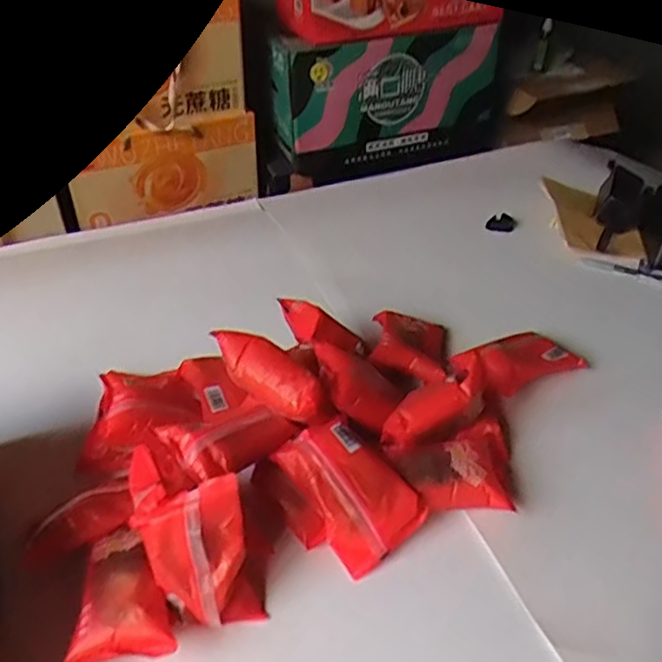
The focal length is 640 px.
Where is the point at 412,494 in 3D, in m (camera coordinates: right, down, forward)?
(0.072, 0.144, 0.562)

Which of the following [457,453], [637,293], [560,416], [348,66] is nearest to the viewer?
[457,453]

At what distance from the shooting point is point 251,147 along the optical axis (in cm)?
134.4

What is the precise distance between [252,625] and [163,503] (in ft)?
0.419

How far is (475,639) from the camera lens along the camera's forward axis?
1.701ft

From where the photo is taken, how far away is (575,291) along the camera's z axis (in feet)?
3.251

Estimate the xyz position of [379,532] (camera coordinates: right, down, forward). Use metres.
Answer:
(0.042, 0.175, 0.550)

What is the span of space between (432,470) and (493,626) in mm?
135

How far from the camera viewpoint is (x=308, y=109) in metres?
1.252

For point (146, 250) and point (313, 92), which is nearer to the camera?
point (146, 250)

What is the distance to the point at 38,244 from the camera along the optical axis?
1.001 meters

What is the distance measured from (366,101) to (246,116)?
24.5 centimetres

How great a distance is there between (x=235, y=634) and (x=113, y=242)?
2.241ft

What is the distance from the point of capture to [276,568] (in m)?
0.549

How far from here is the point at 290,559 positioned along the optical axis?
0.556 meters

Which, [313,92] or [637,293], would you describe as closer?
[637,293]

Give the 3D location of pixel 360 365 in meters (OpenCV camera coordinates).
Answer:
(0.029, 0.034, 0.628)

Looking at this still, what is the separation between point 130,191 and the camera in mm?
1301

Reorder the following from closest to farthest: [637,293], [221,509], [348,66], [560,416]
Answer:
[221,509]
[560,416]
[637,293]
[348,66]

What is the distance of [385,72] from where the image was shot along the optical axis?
124.2cm

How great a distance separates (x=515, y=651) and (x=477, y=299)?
773 mm

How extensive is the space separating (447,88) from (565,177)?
34.8 centimetres

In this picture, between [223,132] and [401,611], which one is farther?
[223,132]
